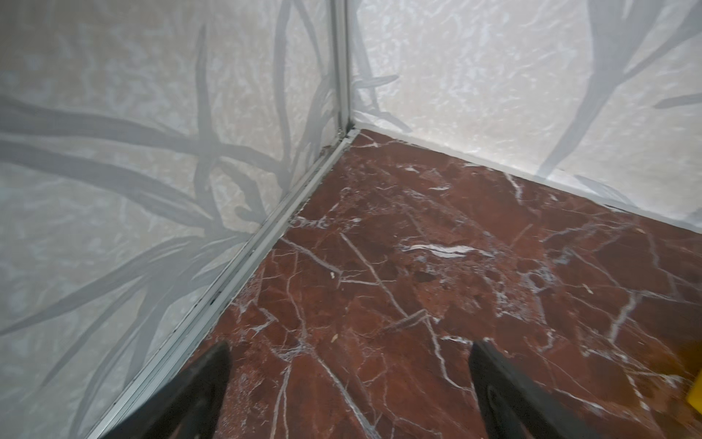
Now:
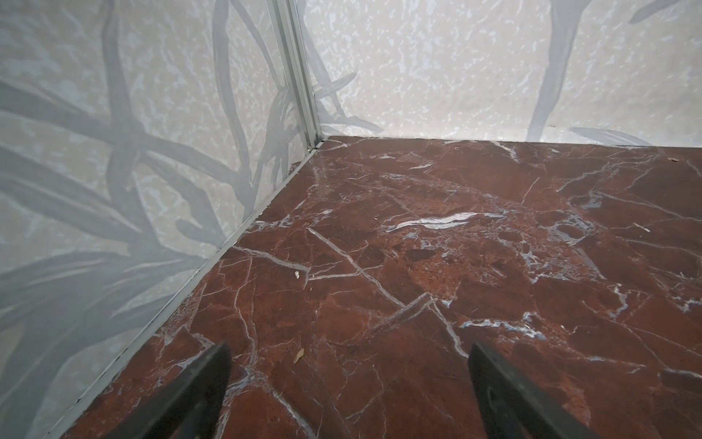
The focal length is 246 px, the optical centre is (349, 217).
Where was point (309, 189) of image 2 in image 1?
[342, 192]
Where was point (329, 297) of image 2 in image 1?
[355, 298]
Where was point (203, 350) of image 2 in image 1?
[269, 321]
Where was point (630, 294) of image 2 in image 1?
[557, 338]
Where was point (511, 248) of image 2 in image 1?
[491, 286]
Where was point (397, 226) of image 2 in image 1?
[411, 247]
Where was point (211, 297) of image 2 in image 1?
[269, 280]
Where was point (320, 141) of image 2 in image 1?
[352, 128]
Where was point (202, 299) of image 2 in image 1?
[262, 281]
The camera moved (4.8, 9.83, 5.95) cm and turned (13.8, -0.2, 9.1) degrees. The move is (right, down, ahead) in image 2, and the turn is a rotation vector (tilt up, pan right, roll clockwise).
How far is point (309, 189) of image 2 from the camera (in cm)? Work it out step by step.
Same point in image 1: (342, 192)
Lens distortion: small
With the camera's turn undone = (342, 192) rotated by (-13.8, 0.2, -9.1) degrees = (344, 253)
Disparity in y = 253 − 189 = 64 px
Pixels from centre = 253 − 217 = 36 px
Depth = (focal length × move down − pixels from centre × move ahead) ÷ disparity = (246 × 9.83 − 36 × 5.95) ÷ 64 = (2418.18 − 214.2) ÷ 64 = 2203.98 ÷ 64 = 34.4 cm
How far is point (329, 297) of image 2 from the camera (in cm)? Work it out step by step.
Same point in image 1: (355, 298)
Lens distortion: small
With the camera's turn undone = (355, 298) rotated by (-13.8, 0.2, -9.1) degrees = (376, 368)
Disparity in y = 368 − 297 = 71 px
Pixels from centre = 368 − 217 = 151 px
Depth = (focal length × move down − pixels from centre × move ahead) ÷ disparity = (246 × 9.83 − 151 × 5.95) ÷ 71 = (2418.18 − 898.45) ÷ 71 = 1519.73 ÷ 71 = 21.4 cm
